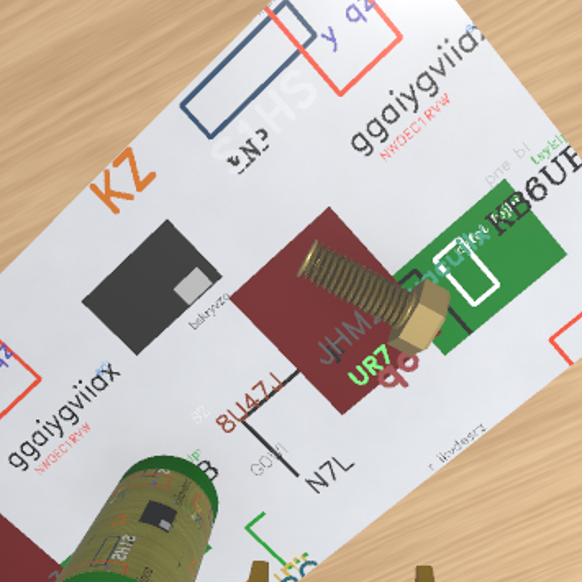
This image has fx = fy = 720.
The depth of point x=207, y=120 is 336 mm.
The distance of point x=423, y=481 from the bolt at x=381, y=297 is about 110 mm.
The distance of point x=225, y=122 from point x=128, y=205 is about 61 mm.
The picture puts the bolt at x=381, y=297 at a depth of 324 mm.
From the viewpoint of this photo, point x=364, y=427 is 364 mm away.
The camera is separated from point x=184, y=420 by 370 mm.
